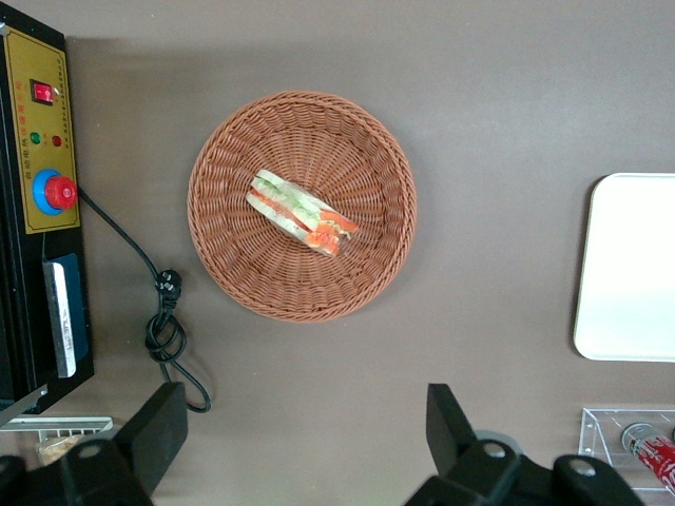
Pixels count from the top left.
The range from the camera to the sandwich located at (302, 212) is forty-six centimetres.
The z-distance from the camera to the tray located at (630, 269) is fifty-seven centimetres.
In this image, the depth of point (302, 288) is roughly fifty-seven centimetres.
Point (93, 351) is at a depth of sixty-two centimetres.
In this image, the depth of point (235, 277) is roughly fifty-five centimetres.
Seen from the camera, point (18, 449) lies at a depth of sixty-six centimetres.
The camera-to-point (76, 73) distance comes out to fifty-five centimetres.
